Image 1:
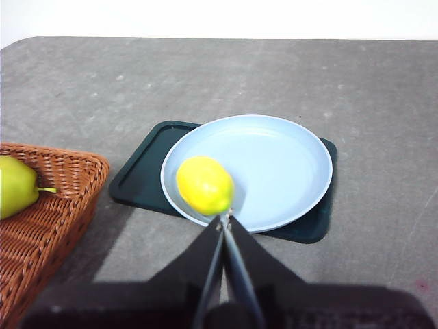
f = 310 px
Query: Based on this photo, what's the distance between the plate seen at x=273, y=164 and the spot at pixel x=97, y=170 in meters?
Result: 0.206
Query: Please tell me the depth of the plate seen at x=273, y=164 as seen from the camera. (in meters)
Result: 0.387
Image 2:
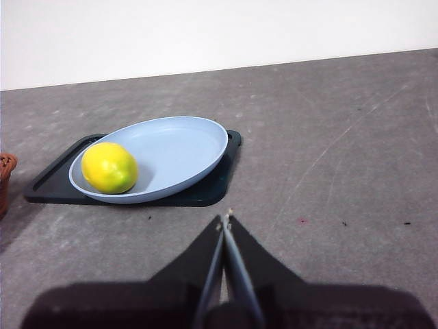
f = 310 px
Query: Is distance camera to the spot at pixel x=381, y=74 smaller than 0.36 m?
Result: No
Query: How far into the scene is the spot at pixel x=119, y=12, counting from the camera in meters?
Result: 0.734
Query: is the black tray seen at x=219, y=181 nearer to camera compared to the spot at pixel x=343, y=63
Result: Yes
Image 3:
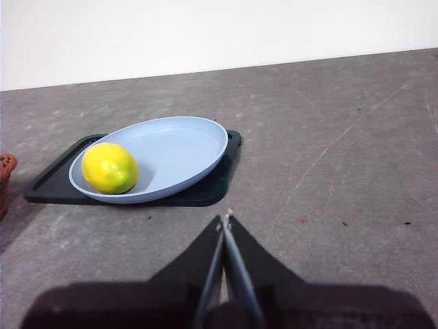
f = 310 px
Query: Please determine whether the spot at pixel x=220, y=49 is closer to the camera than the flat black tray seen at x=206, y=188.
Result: No
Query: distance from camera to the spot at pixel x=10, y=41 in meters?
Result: 0.816
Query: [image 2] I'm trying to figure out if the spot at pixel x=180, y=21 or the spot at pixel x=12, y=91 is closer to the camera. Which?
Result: spot at pixel x=180, y=21
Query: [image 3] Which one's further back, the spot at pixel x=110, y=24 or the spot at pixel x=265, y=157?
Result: spot at pixel x=110, y=24
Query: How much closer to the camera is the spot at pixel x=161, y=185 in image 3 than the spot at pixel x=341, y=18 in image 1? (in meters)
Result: 0.269
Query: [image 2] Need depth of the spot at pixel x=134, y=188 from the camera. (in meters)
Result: 0.367
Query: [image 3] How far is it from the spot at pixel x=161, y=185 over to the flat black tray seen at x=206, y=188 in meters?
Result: 0.056
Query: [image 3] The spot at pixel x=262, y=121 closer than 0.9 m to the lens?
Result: Yes
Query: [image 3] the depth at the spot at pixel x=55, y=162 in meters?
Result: 0.452
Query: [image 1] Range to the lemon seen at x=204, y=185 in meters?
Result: 0.306
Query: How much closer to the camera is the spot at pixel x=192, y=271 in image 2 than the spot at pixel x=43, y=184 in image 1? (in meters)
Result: 0.298
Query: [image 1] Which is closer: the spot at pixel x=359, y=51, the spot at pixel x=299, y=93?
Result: spot at pixel x=299, y=93
